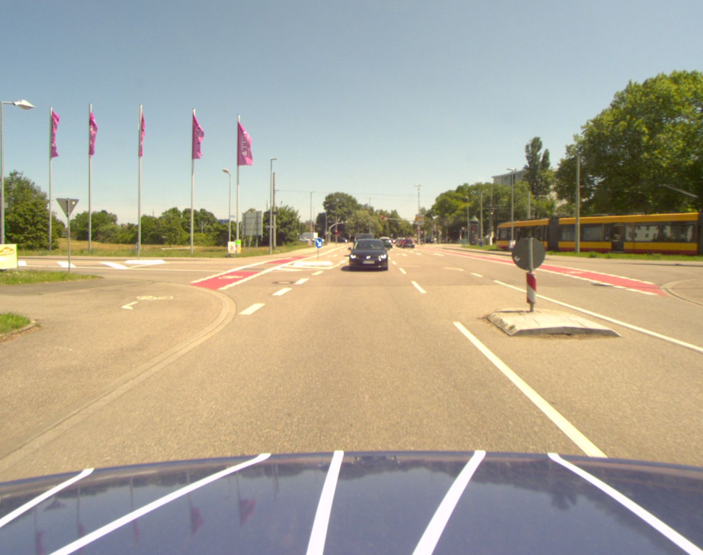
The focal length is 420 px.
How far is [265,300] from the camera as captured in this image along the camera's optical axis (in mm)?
11471

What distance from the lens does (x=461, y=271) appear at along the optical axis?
1923 centimetres

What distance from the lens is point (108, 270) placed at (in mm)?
20045

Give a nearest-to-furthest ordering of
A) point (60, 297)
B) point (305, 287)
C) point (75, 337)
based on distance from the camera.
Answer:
point (75, 337)
point (60, 297)
point (305, 287)

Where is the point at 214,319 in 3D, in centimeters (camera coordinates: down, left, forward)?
(86, 293, 881)

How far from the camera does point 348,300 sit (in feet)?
36.8

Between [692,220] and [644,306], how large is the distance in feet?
85.0

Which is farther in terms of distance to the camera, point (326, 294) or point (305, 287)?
point (305, 287)

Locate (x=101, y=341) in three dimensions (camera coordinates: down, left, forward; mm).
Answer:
(1003, 4036, 6660)

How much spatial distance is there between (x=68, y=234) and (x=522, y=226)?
41.5 m

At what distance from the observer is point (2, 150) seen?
14.5m

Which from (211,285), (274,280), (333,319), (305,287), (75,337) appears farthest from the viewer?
(274,280)

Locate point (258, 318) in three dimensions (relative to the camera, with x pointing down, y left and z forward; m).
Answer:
(0.85, 2.03, 8.92)

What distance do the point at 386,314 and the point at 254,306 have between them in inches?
135

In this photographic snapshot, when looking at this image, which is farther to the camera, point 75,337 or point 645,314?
point 645,314

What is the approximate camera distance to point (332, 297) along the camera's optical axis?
11757 millimetres

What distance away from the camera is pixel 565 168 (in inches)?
2030

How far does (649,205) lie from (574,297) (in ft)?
149

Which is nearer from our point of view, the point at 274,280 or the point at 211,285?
the point at 211,285

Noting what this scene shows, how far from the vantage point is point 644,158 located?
4138 centimetres

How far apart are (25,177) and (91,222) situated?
43932 millimetres

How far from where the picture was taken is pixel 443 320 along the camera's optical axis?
332 inches

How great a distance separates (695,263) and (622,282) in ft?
42.9
